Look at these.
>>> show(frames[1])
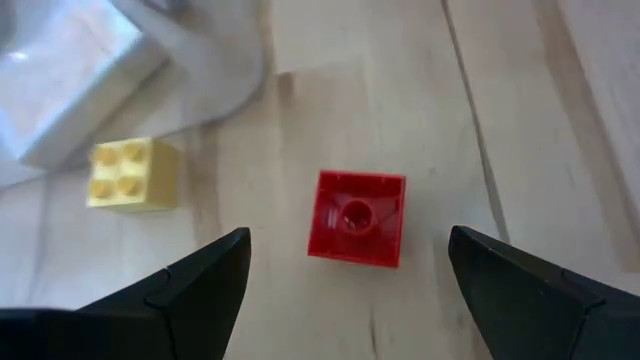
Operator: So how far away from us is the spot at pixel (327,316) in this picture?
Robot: ~12.8cm.
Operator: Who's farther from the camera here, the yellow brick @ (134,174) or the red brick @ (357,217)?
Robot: The yellow brick.
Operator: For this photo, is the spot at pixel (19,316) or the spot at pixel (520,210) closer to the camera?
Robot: The spot at pixel (19,316).
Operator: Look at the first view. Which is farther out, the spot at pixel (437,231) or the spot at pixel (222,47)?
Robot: The spot at pixel (222,47).
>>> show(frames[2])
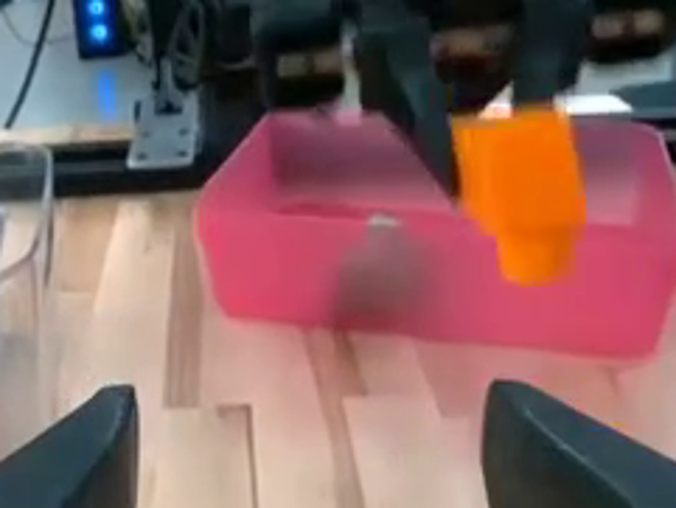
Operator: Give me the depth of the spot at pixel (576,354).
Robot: ~47.9cm.
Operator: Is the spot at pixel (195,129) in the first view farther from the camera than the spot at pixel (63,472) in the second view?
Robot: Yes.
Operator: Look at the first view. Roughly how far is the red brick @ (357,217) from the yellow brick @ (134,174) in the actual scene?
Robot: ~10.4cm.
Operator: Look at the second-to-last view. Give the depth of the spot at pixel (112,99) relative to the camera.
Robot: ~17.4cm.
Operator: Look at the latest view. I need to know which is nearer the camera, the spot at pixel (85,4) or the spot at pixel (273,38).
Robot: The spot at pixel (273,38).
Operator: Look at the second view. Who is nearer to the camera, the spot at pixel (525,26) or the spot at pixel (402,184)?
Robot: The spot at pixel (525,26).
